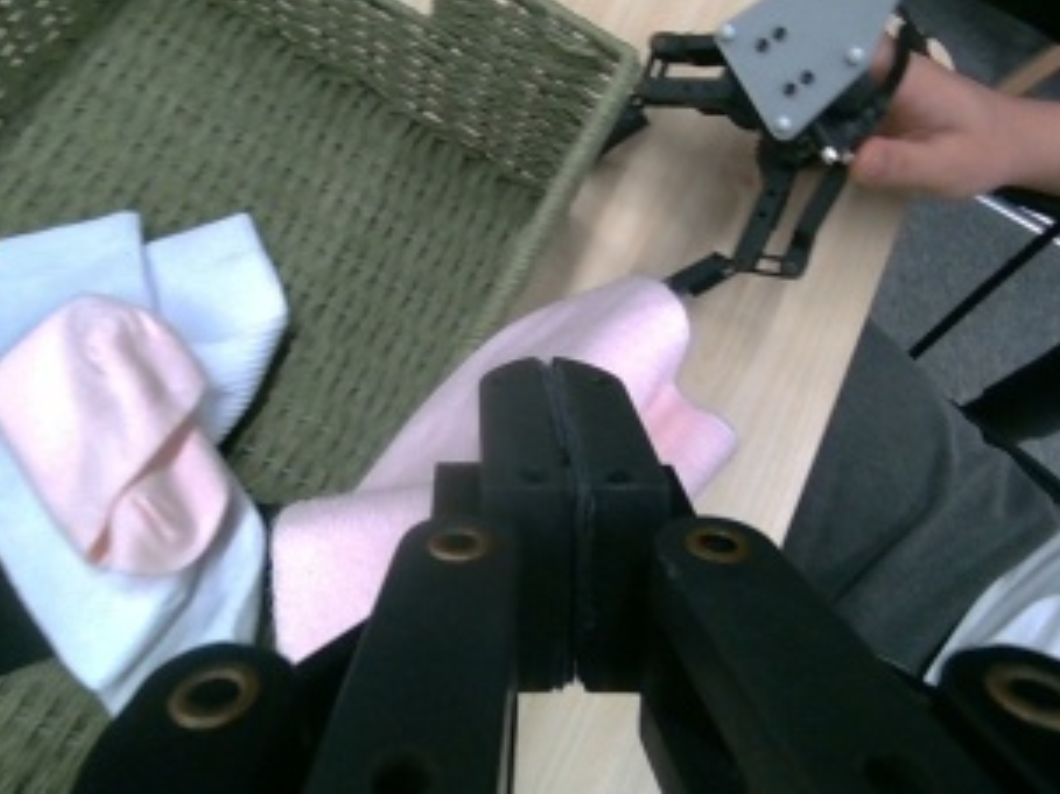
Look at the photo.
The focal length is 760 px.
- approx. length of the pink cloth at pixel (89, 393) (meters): 0.11
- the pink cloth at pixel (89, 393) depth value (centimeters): 28
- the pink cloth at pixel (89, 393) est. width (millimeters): 71
